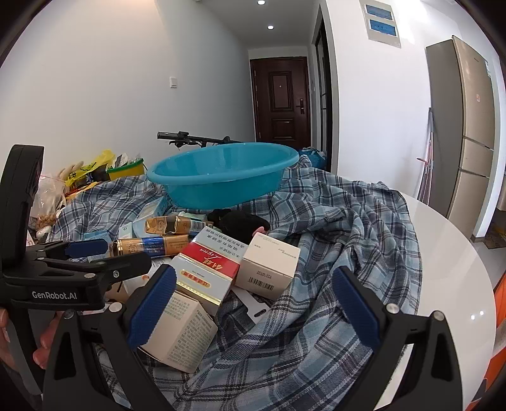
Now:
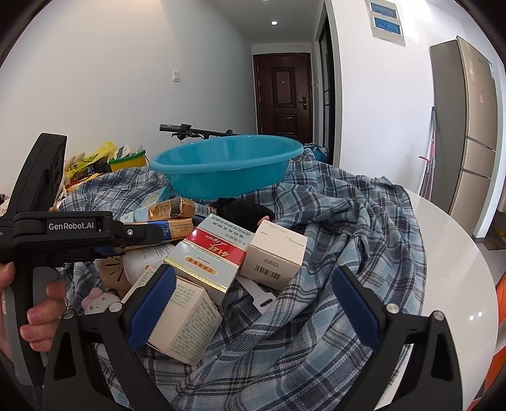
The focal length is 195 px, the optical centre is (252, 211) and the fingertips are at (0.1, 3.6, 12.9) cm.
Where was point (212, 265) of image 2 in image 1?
[207, 278]
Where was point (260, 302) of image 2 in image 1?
[254, 312]
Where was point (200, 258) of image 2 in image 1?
[195, 272]
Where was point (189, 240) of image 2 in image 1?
[184, 254]
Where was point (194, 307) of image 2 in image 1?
[189, 319]
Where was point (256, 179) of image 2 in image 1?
[252, 189]
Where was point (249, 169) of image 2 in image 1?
[244, 180]
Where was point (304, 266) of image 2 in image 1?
[297, 277]
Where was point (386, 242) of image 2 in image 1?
[381, 249]
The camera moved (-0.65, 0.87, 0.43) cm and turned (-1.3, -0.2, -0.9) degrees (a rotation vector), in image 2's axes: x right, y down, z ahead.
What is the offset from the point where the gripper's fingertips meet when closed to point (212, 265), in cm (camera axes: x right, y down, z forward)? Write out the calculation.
In image 1: (207, 278)
Lens distortion: small
With the camera's turn undone = (207, 278) rotated by (1.3, 0.2, 0.9) degrees = (207, 272)
Disparity in y = 272 − 265 = 7 px, too small to triangulate
Estimated depth ≈ 15.1 cm
Right of the camera ≈ -3.2 cm
Down from the camera ≈ 4.3 cm
Offset = (right, down, depth) − fingertips = (-3.2, 4.3, 15.1) − (0.1, 3.6, 12.9) = (-3.3, 0.7, 2.2) cm
Between the fingers? no
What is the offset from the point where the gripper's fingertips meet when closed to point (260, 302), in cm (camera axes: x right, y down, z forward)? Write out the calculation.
In image 1: (254, 312)
Lens distortion: too large to triangulate
Estimated depth ≈ 16.9 cm
Right of the camera ≈ 0.8 cm
Down from the camera ≈ 8.5 cm
Offset = (right, down, depth) − fingertips = (0.8, 8.5, 16.9) − (0.1, 3.6, 12.9) = (0.7, 4.9, 4.0) cm
Between the fingers? no
